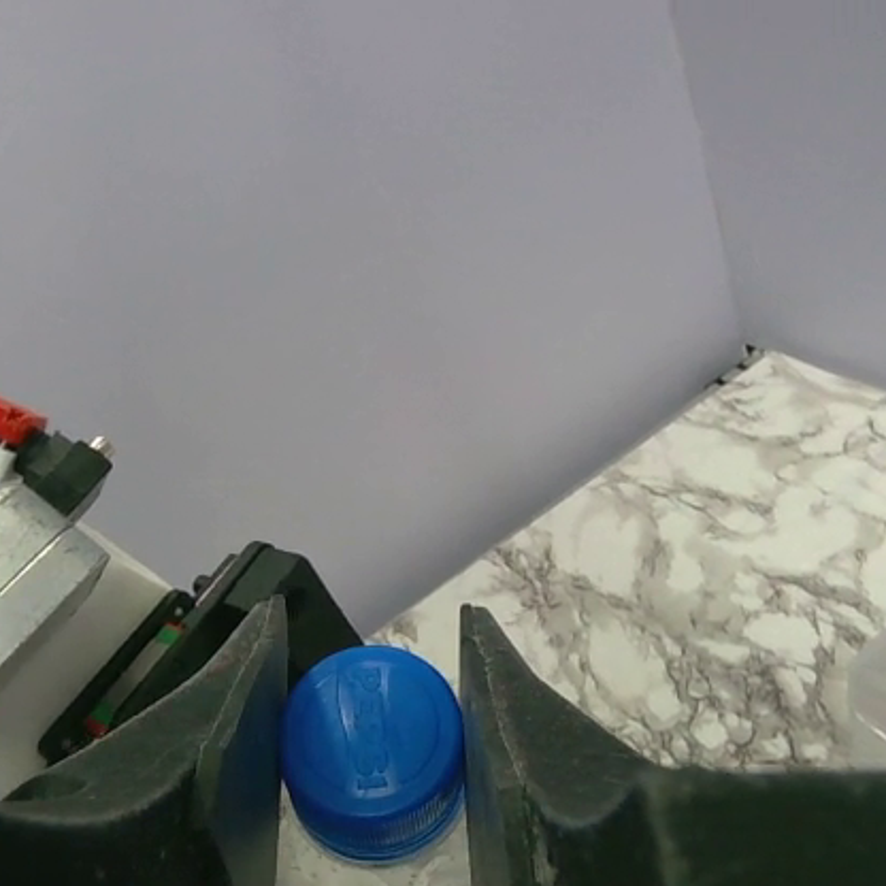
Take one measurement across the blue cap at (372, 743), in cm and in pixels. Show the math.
Actual size ≈ 3.1 cm
Opposite edges: (372, 646), (372, 861)
Apparent size = 861 - 646 = 215 px
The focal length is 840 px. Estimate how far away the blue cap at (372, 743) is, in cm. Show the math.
Depth = focal length × actual size / apparent size = 840 × 3.1 / 215 = 12.1 cm
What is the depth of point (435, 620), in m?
0.789
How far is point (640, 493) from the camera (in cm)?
79.7
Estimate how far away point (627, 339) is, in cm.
83.7
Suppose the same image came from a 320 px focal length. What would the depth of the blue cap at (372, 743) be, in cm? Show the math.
Depth = focal length × actual size / apparent size = 320 × 3.1 / 215 = 4.6 cm
